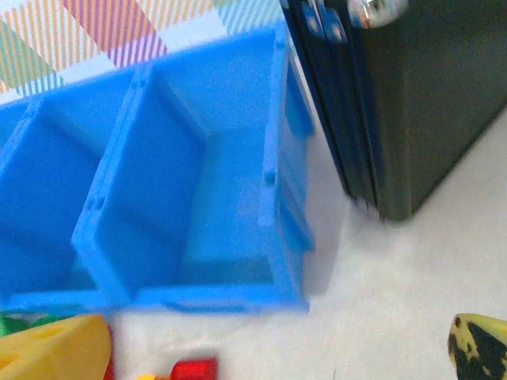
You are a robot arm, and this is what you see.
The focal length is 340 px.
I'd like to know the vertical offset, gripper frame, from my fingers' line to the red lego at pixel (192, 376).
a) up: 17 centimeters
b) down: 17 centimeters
b) down: 17 centimeters
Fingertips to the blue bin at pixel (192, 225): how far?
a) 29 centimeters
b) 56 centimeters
a) 29 centimeters
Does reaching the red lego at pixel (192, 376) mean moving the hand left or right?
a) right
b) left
b) left
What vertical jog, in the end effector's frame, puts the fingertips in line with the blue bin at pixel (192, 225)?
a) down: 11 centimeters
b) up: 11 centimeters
a) down: 11 centimeters
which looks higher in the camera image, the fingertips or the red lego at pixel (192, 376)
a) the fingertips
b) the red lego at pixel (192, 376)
a) the fingertips
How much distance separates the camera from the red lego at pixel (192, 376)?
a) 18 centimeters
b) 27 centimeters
b) 27 centimeters
